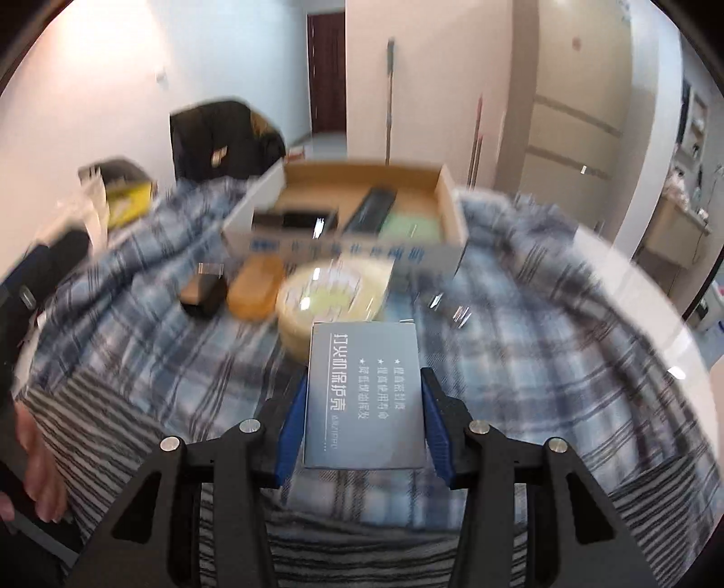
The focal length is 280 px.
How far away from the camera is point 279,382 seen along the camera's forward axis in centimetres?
17.8

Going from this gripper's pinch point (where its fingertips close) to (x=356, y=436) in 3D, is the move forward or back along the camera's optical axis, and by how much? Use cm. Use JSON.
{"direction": "back", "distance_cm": 3.5}

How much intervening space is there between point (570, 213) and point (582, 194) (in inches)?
4.99

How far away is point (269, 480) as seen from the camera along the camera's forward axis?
0.061m

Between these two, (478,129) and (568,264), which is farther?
(478,129)

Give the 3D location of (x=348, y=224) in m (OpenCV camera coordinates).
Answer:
(-0.014, -0.087, 0.302)

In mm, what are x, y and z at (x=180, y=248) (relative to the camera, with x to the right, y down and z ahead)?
(-233, -69, 300)

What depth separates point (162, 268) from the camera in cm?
27.8

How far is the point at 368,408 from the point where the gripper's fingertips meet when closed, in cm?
2.9

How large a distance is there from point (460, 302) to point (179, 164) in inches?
62.94

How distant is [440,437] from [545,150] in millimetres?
1359

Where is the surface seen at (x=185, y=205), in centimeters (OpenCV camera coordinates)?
(-27.4, -15.2, 35.4)

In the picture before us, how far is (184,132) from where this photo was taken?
103.2 centimetres

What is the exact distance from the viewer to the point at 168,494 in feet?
0.140

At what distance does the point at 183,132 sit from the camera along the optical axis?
103.1cm

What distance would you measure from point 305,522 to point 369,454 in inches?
2.64

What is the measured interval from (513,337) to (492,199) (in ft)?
0.988

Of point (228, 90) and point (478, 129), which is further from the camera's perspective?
point (228, 90)

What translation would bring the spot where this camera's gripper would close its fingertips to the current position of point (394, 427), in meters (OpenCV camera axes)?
(0.011, 0.010, -0.033)

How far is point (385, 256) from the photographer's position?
25.6cm

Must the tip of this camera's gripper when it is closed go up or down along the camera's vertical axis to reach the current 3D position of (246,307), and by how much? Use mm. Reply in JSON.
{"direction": "up", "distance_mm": 32}

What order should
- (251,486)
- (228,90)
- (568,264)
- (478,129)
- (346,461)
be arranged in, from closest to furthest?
(251,486) < (346,461) < (568,264) < (478,129) < (228,90)

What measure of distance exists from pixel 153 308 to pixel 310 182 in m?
0.288

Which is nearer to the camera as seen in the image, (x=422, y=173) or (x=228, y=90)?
(x=422, y=173)

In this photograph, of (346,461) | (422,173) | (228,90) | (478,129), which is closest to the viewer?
(346,461)

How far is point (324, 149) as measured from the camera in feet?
10.546

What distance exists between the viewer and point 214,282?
0.213m
